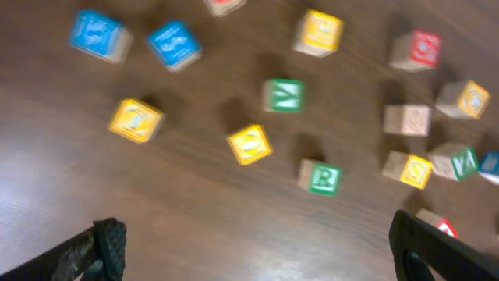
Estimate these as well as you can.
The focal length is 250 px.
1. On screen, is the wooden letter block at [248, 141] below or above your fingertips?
The wooden letter block at [248, 141] appears above the fingertips in the photo.
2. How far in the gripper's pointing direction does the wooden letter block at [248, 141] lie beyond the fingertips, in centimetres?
Looking down the gripper's axis, the fingertips are behind the wooden letter block at [248, 141] by 14.6 cm.
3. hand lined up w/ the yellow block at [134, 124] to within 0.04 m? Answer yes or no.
No.
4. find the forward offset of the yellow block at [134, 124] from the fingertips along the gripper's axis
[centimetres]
The approach-axis offset between the TCP and the yellow block at [134, 124] is 13.7 cm.
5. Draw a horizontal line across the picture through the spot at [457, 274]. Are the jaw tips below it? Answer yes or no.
No.
